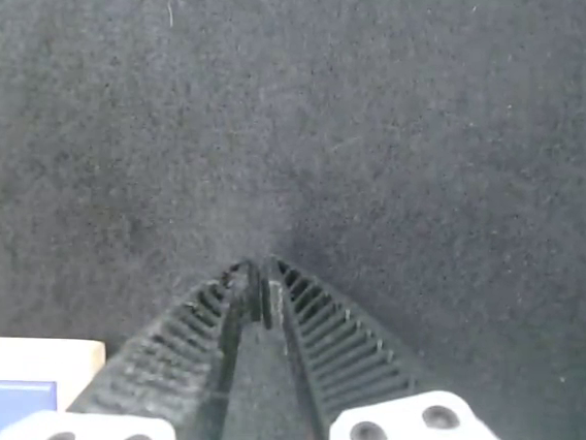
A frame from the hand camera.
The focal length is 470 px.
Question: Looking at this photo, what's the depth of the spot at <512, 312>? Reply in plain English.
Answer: Its depth is about 5.4 inches.

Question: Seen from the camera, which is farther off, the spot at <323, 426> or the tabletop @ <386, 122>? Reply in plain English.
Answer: the tabletop @ <386, 122>

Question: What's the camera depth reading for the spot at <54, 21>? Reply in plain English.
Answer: Estimated at 5.5 inches.

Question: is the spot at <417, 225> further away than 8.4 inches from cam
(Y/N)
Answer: N

